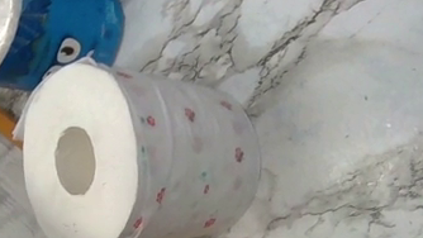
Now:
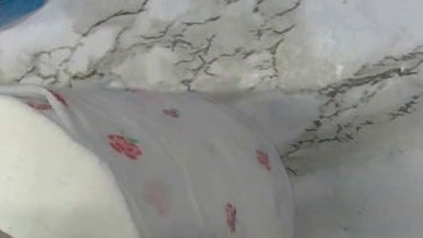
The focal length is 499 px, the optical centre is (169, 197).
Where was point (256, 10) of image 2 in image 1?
[217, 34]
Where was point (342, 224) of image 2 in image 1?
[287, 136]
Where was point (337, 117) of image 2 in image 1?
[269, 74]
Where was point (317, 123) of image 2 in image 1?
[260, 82]
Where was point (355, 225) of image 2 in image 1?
[294, 134]
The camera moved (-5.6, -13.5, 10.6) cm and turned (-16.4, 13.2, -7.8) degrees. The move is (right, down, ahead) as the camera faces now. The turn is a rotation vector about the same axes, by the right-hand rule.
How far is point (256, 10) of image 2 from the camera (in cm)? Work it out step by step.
Match in image 1: (217, 34)
Lens distortion: small
With the camera's turn undone = (217, 34) rotated by (16.4, -13.2, 7.8) degrees = (135, -144)
Shift in y = -144 − 10 = -154 px
Pixels from centre = -144 − 197 = -341 px
Depth = (focal length × move down − pixels from centre × move ahead) / shift = (499 × (-13.5) − (-341) × 10.6) / (-154) = (-6736.5 − (-3614.6)) / (-154) = -3121.9 / (-154) = 20.3 cm
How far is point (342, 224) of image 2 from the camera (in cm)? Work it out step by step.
Match in image 1: (287, 136)
Lens distortion: small
With the camera's turn undone = (287, 136) rotated by (16.4, -13.2, 7.8) degrees = (191, -4)
Shift in y = -4 − 224 = -228 px
Pixels from centre = -4 − 197 = -201 px
Depth = (focal length × move down − pixels from centre × move ahead) / shift = (499 × (-13.5) − (-201) × 10.6) / (-228) = (-6736.5 − (-2130.6)) / (-228) = -4605.9 / (-228) = 20.2 cm
